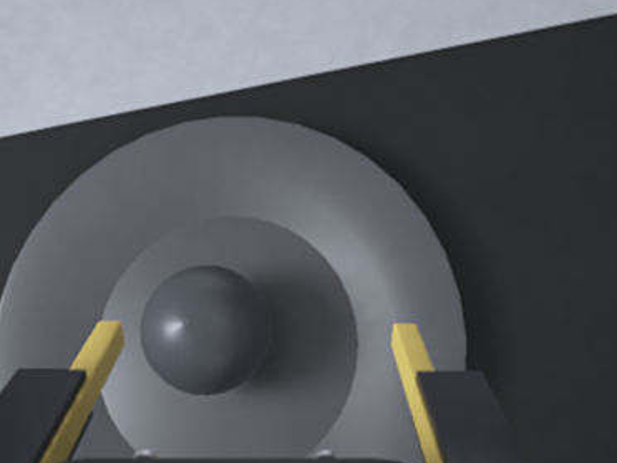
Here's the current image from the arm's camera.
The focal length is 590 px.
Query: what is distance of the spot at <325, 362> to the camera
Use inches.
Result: About 12.6 in from the camera.
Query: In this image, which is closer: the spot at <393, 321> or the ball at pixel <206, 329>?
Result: The nearer one is the ball at pixel <206, 329>.
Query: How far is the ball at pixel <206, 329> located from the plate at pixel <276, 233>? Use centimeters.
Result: roughly 9.3 cm
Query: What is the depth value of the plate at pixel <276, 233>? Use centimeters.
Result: 34.4 cm or so.
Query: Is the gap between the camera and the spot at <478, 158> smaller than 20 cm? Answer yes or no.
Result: no
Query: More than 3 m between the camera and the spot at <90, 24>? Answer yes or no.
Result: no
